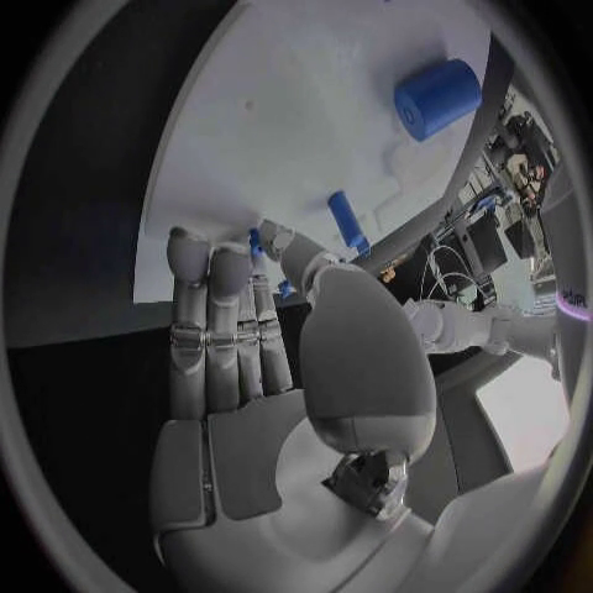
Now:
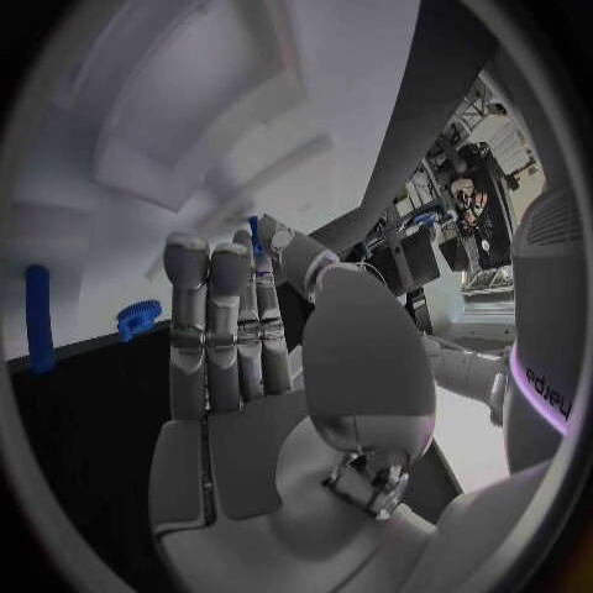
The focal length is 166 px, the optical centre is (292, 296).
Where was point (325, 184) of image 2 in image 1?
[431, 185]
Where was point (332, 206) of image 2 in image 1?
[429, 199]
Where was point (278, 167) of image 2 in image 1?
[421, 178]
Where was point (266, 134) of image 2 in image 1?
[423, 164]
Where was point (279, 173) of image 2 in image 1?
[420, 181]
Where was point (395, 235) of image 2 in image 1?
[462, 223]
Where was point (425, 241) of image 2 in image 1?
[491, 227]
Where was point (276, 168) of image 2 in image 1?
[420, 179]
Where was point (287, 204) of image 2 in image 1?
[414, 197]
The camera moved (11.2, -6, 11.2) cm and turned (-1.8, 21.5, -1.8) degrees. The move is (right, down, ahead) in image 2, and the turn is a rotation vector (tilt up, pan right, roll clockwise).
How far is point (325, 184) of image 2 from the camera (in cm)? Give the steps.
Match in image 1: (431, 185)
Lens distortion: too large to triangulate
Depth ~ 13.9 cm
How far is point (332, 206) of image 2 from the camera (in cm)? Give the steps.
Match in image 1: (429, 199)
Lens distortion: too large to triangulate
Depth ~ 19.6 cm
